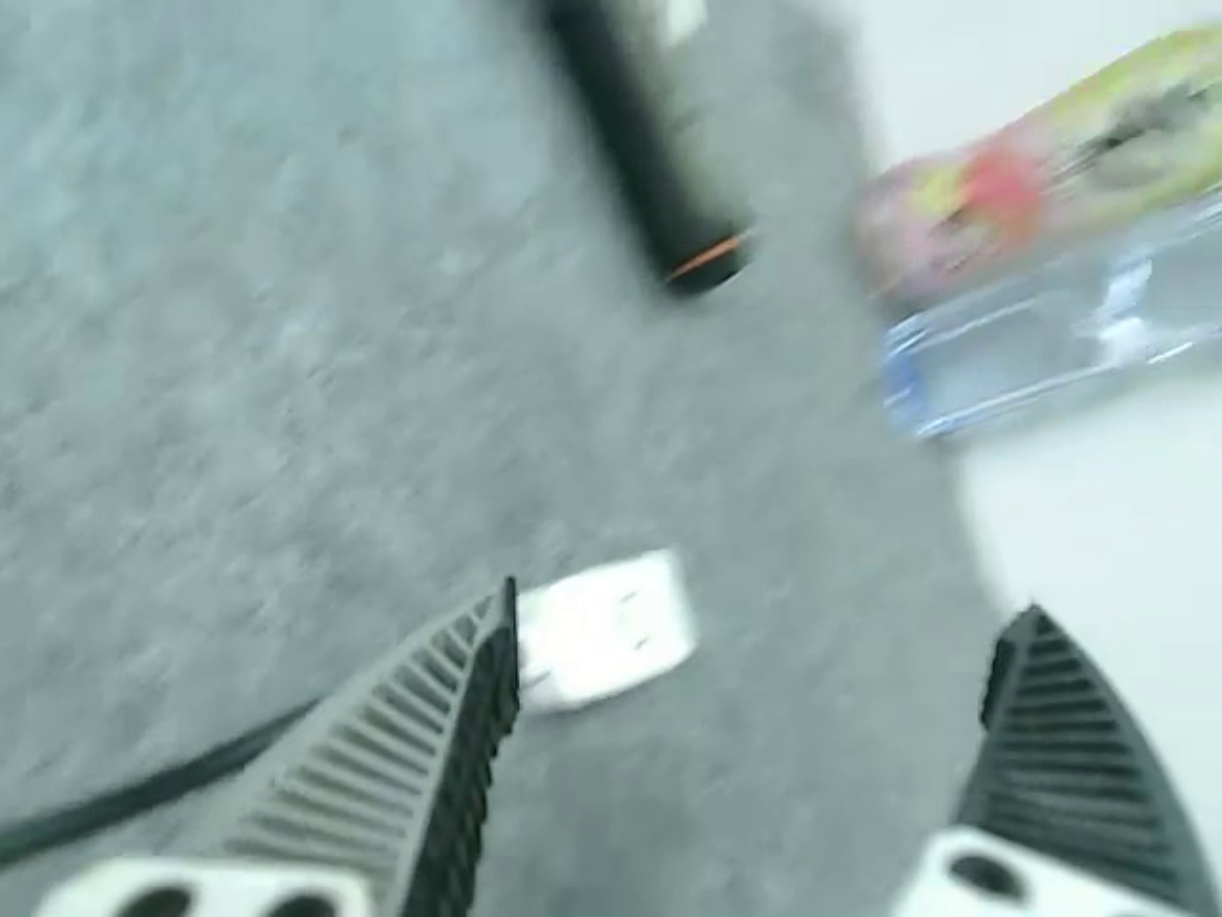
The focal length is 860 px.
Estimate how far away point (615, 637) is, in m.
0.212
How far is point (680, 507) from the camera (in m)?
0.280
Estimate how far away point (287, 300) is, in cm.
19.6
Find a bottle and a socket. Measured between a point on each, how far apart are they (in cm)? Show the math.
Bottle: pixel (1022, 339), depth ~ 41.6 cm
Socket: pixel (602, 627), depth ~ 20.9 cm
Gap across the image ~ 22.3 cm
Depth gap = 41.6 - 20.9 = 20.7 cm
Straight-line distance = sqrt(gap across the image**2 + depth gap**2) = sqrt(22.3**2 + 20.7**2) = 30.4 cm
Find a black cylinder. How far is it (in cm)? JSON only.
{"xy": [640, 134], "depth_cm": 28.4}
